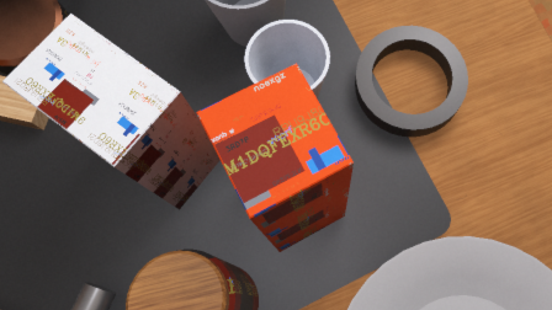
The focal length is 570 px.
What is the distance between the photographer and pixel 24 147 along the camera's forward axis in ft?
1.834

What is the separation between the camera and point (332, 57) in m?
0.556

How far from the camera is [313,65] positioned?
1.728ft

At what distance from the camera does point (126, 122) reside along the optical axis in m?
0.379

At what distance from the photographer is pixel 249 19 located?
49.0 centimetres

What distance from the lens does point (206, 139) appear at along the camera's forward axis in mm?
476

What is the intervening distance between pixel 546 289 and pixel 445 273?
86mm

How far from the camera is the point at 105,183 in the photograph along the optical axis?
0.543 metres

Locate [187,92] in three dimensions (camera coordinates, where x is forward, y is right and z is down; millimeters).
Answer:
(559, -82, -60)

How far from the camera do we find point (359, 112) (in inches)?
21.20

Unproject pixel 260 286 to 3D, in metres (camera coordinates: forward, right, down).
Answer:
(0.507, -0.011, 0.112)
